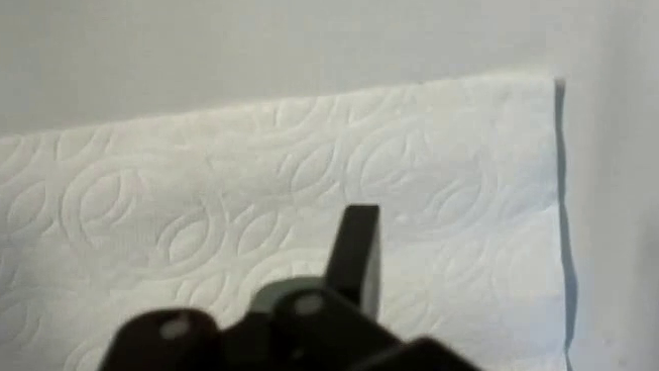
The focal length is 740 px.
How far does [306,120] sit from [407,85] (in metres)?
0.039

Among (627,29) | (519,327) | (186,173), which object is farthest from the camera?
(519,327)

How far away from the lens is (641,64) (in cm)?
25.7

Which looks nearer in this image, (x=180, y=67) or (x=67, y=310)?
(x=180, y=67)

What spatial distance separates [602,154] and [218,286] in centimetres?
16.2

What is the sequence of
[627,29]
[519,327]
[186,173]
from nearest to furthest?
[627,29] < [186,173] < [519,327]

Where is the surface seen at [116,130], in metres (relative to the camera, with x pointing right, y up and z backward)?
(-0.075, 0.020, -0.280)

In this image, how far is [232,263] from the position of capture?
305 millimetres

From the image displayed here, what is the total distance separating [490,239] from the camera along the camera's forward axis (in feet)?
0.966

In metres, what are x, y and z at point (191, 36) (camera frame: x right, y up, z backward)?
(-0.047, 0.051, -0.261)

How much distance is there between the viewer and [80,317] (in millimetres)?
321

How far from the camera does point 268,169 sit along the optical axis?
0.284 meters

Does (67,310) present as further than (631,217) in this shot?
Yes

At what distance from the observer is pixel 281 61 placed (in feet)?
0.866

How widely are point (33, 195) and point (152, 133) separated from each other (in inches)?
2.07

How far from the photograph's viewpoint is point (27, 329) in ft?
1.063

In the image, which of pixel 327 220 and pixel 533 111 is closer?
pixel 533 111

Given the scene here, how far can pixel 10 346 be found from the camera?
0.329m

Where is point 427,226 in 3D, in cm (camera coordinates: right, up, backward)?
(3.9, -1.6, -29.3)

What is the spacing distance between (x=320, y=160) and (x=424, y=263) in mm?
62

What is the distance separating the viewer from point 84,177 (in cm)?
28.9

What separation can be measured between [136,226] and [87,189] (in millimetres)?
23

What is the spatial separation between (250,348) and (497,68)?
0.581 ft
